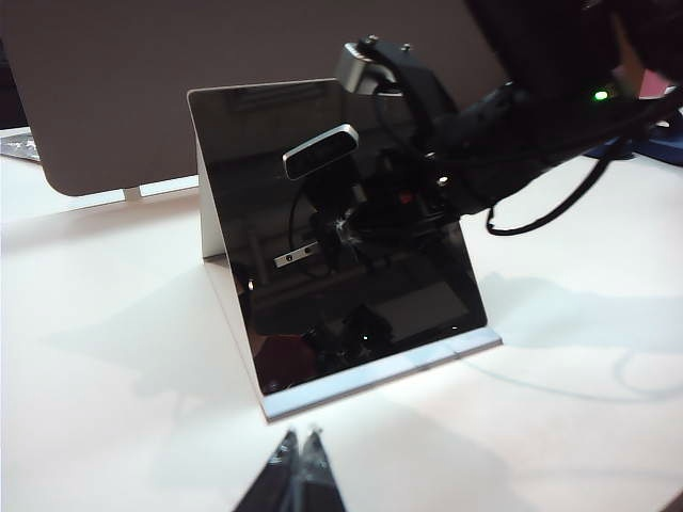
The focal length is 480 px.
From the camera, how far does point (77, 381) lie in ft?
1.18

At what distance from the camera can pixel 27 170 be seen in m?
0.84

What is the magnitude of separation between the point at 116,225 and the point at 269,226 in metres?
0.35

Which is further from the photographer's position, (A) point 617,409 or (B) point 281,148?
(B) point 281,148

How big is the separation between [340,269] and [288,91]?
144mm

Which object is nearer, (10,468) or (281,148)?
(10,468)

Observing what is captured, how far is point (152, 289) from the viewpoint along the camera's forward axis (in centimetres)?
47.6

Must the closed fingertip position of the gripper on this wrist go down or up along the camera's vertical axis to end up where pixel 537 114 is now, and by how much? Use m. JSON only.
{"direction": "up", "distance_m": 0.113}

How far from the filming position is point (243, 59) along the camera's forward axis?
68.1cm

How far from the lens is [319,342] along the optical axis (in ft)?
1.19

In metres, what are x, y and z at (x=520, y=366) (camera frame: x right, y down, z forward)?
(0.127, 0.082, 0.363)

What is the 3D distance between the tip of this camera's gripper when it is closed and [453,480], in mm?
214

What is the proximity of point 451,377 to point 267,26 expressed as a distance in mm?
556

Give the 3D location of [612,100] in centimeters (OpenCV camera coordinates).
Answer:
(12.5, -7.5, 23.3)

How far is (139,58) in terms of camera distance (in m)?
0.62

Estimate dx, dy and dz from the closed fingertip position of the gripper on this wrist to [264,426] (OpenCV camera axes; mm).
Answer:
(-47, 72, 222)

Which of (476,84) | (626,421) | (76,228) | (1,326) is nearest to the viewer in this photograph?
(626,421)

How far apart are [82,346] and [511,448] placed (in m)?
0.34

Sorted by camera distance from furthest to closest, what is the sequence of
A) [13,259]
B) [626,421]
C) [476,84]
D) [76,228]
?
[476,84]
[76,228]
[13,259]
[626,421]

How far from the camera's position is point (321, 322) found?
1.200 feet

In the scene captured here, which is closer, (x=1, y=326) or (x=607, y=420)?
(x=607, y=420)

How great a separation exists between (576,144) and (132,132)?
586 mm

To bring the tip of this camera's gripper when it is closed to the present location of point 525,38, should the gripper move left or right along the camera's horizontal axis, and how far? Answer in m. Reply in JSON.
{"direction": "right", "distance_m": 0.095}

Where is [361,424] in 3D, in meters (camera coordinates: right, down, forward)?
(0.007, 0.109, 0.316)

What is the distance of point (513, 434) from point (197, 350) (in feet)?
0.80

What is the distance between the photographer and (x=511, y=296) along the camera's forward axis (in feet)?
1.48

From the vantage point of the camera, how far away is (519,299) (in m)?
0.45
